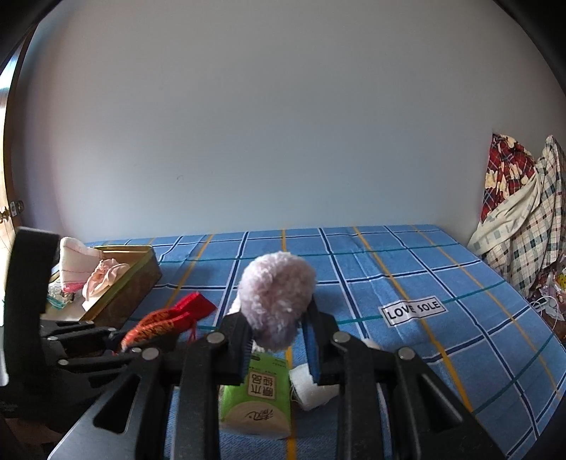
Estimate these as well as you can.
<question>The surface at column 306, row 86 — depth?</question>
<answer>37.2 centimetres</answer>
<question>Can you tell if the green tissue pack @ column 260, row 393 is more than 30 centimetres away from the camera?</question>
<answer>No</answer>
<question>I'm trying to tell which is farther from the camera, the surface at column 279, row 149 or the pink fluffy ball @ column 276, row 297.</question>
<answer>The surface at column 279, row 149</answer>
